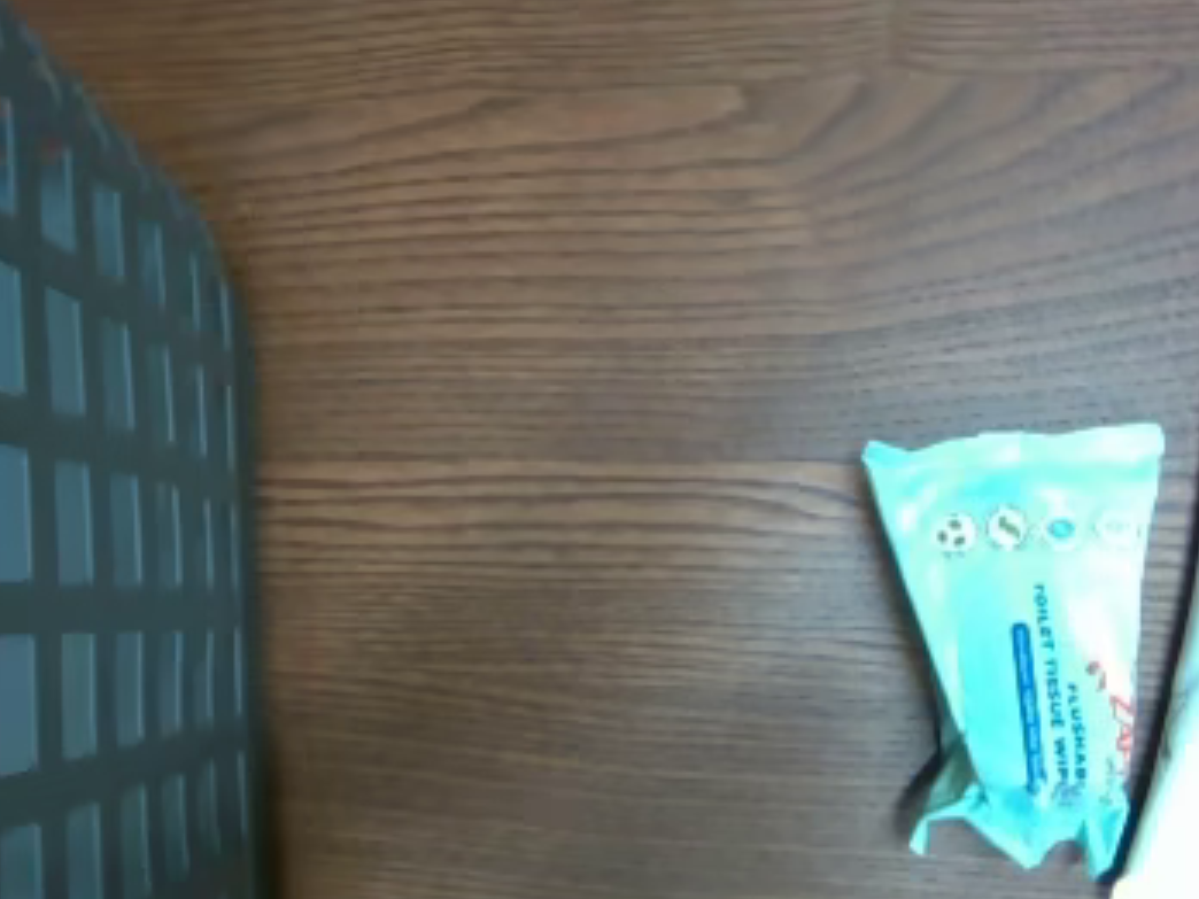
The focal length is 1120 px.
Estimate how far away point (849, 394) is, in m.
0.351
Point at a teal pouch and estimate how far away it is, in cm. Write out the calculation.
Location: (1011, 511)
Edge pixels: (1013, 437), (1043, 859)
Size in pixels = √((1043 - 1013)² + (859 - 437)²) = 423 px
True size ≈ 12.0 cm
Depth = focal length · true size / size in pixels = 1120 · 12.0 / 423 = 31.8 cm
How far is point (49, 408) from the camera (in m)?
0.233
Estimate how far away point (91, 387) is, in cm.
25.4
